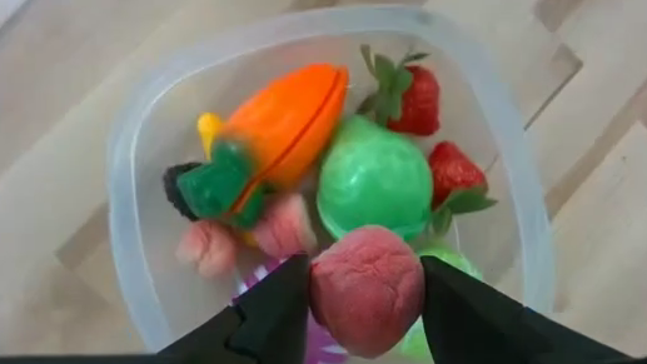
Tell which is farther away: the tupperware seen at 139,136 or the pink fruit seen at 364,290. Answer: the tupperware
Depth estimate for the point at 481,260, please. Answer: 22.2 cm
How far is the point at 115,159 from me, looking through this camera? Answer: 18.4 cm
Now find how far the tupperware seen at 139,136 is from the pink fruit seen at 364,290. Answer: 15.9 cm
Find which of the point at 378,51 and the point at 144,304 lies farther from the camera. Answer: the point at 378,51
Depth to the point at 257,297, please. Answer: 7.7 cm
